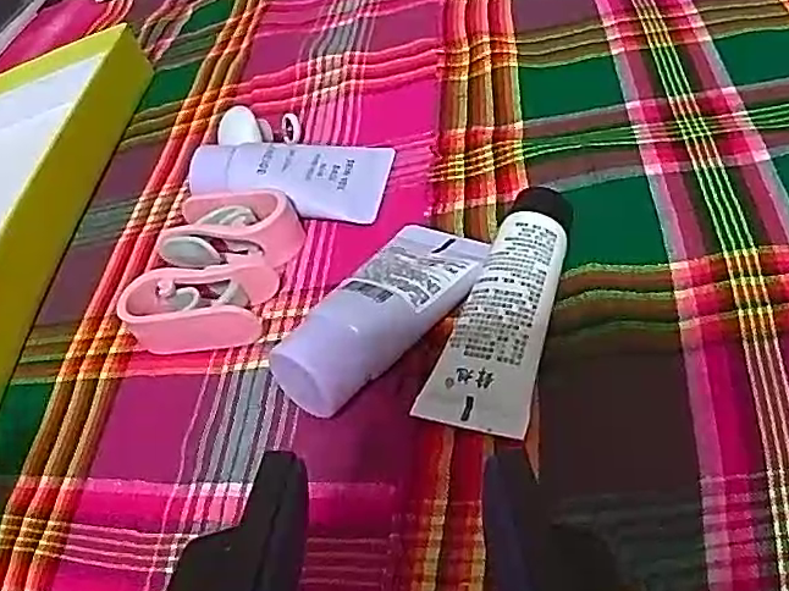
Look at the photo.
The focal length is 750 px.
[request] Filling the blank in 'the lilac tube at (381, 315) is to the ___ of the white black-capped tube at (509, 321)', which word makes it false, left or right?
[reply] right
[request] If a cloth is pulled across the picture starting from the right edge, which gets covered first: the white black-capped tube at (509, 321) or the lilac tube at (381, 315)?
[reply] the white black-capped tube
